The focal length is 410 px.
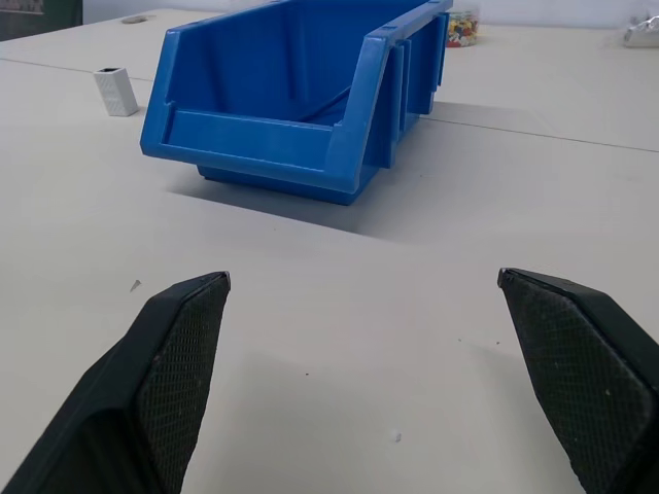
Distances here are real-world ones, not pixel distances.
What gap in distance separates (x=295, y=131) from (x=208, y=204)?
7.0 cm

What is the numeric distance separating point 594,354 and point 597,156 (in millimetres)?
230

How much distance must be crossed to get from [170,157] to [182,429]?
165 millimetres

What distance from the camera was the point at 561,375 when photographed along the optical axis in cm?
7.6

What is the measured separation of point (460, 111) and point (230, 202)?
0.662 feet

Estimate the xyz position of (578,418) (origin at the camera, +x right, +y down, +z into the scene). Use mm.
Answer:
(45, 31, 71)

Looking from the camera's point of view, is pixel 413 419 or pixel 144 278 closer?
pixel 413 419

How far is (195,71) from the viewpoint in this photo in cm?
21.7

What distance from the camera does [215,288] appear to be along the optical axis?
0.093 meters

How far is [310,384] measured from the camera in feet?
0.412

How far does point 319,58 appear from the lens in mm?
310

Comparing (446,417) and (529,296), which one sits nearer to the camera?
(529,296)

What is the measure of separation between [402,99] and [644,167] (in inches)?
5.96

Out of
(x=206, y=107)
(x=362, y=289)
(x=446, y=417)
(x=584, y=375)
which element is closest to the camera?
(x=584, y=375)

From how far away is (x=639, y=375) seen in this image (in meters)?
0.059

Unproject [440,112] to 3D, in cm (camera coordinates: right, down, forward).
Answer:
(9.1, -10.6, 31.6)

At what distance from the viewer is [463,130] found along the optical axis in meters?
0.287

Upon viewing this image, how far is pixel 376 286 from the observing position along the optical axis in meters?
0.166

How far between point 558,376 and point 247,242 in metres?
0.146

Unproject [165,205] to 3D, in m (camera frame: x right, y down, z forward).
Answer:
(-0.090, -0.023, 0.224)

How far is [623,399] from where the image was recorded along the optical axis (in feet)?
0.199

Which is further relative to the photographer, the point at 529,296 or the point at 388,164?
the point at 388,164

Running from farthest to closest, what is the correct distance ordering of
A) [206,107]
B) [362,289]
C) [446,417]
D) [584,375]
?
[206,107], [362,289], [446,417], [584,375]
